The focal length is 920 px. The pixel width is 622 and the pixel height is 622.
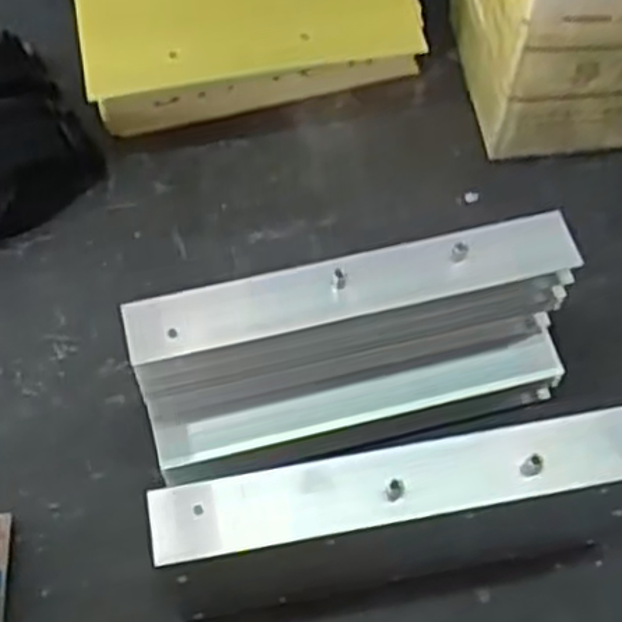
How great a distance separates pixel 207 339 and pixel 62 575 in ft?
0.389

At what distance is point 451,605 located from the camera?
362 millimetres

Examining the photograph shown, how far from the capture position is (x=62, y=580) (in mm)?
362

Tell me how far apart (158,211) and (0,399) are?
12.2 cm

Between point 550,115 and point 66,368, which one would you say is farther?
point 550,115

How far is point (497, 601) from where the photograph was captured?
36.2cm

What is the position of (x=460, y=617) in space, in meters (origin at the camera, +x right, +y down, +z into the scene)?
(0.059, 0.121, 0.359)

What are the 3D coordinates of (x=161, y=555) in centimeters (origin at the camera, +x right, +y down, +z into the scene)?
(-4.8, 7.8, 28.8)

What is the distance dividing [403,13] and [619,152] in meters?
0.139

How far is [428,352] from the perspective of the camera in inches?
16.00

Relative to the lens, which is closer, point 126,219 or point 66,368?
point 66,368

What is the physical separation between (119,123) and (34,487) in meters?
0.194

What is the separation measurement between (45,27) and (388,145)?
211 mm

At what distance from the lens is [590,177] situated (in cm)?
48.7

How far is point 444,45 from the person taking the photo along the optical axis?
527 mm

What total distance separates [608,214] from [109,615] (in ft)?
1.023

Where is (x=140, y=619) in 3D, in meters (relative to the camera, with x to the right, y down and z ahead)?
(-0.067, 0.121, 0.355)

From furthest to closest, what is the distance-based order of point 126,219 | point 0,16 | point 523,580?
1. point 0,16
2. point 126,219
3. point 523,580

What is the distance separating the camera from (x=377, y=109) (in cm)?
49.6

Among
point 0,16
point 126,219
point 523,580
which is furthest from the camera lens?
point 0,16

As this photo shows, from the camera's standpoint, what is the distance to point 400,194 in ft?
1.545

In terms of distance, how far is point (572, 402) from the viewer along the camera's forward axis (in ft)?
1.386
